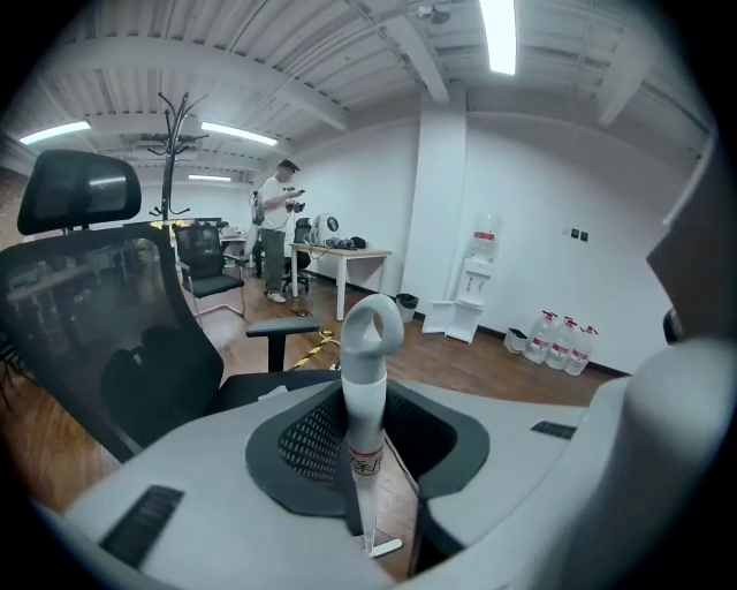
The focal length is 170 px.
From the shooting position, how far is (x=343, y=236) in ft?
9.509

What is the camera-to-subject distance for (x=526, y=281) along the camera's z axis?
5.233 ft

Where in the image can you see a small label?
(365, 463)

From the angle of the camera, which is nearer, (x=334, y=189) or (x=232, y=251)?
(x=334, y=189)

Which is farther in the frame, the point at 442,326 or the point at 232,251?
the point at 232,251

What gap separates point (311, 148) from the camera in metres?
2.874

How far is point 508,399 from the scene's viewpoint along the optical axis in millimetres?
1004

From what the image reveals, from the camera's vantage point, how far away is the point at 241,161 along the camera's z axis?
3.581 meters

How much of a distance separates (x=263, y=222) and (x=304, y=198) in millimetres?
1732

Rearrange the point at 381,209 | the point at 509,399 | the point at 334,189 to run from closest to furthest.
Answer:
the point at 509,399 → the point at 381,209 → the point at 334,189

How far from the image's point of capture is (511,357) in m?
1.496

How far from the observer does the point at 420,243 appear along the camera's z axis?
201.7 centimetres

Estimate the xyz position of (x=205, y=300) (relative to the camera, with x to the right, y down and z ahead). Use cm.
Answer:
(-224.3, 11.7, 191.9)

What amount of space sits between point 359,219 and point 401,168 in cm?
98.3

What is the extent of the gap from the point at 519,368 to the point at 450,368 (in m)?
0.833

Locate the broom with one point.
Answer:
(365, 386)

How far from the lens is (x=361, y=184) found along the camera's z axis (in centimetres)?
249.8

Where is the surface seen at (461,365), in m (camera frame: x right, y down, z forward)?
(0.848, 0.664, 1.379)

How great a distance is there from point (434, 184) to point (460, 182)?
290mm
